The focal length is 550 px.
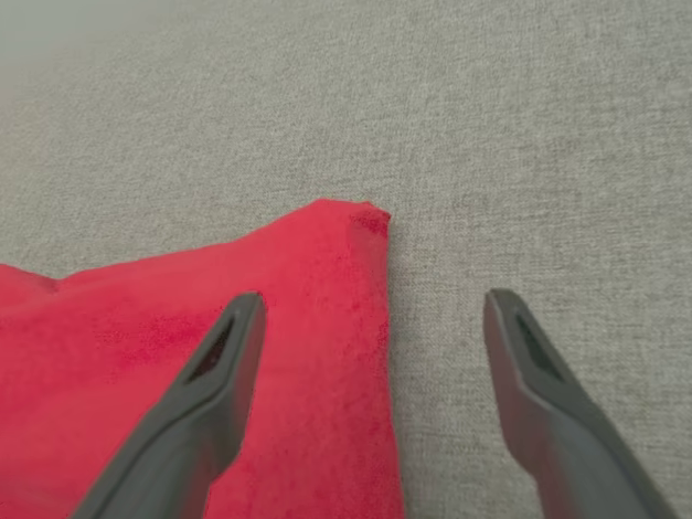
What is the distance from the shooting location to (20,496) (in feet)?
0.53

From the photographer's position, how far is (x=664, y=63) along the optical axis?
0.561 feet

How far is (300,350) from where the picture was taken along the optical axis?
0.14 meters

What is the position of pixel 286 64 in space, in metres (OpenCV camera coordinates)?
(-0.030, -0.098, 0.267)

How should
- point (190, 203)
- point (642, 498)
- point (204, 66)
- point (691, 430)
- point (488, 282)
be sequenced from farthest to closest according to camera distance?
point (204, 66), point (190, 203), point (488, 282), point (691, 430), point (642, 498)

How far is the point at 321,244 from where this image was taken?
0.16 m

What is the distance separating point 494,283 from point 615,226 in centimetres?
3.7

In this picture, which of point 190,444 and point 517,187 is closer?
point 190,444

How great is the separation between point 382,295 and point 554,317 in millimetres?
47

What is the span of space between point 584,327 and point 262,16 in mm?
259

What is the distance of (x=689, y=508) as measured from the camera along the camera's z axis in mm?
116

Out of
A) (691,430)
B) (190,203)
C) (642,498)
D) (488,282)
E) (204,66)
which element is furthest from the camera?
(204,66)

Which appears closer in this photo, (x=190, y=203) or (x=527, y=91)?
(x=527, y=91)

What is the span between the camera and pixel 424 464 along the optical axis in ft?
0.47

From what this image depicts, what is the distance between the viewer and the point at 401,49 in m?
0.23

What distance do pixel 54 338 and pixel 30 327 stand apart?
0.038 ft

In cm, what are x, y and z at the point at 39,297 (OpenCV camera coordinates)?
(-11.4, 1.4, 20.8)

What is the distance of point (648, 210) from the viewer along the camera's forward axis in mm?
148

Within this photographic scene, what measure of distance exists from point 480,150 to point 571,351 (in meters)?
0.08

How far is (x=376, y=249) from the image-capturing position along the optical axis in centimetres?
16.6

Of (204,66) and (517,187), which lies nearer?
(517,187)

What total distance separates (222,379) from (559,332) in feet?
0.31

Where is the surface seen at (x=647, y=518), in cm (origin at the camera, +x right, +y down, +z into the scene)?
(3.4, 2.9, 6.2)
